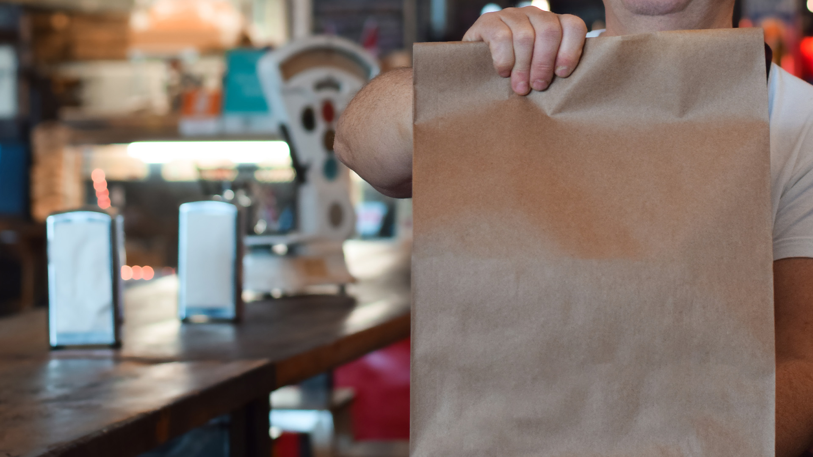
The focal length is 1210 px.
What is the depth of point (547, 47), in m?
1.143
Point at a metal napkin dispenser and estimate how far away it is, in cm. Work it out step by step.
Pixel: (83, 279)
Edges: (83, 210), (84, 344)
Size in the image = √((84 - 83)² + (344 - 210)²) = 134 px
Physical size ≈ 18.5 cm
Depth = focal length · physical size / size in the image = 1210 · 18.5 / 134 = 167.1 cm
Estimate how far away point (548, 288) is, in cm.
112.1
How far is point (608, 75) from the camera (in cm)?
113.1
